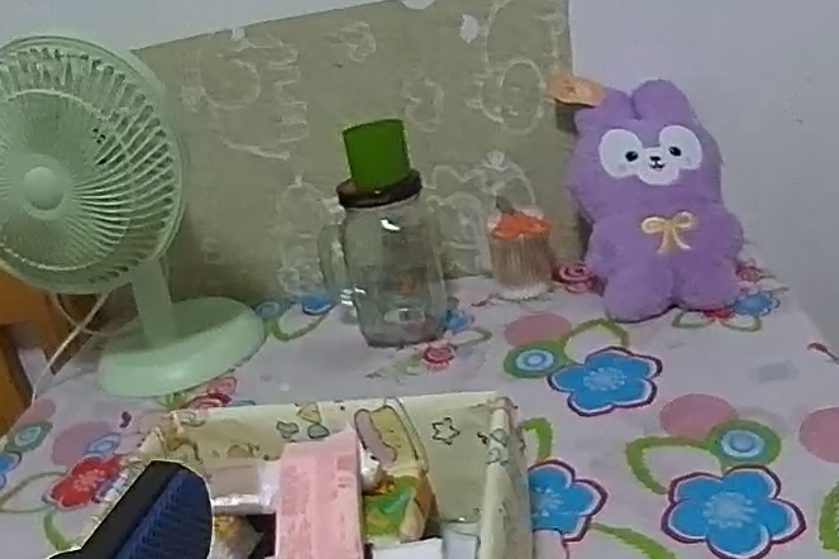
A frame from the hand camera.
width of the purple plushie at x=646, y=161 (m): 0.119
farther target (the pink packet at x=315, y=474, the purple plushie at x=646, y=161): purple plushie
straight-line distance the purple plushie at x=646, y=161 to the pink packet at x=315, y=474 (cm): 41.5
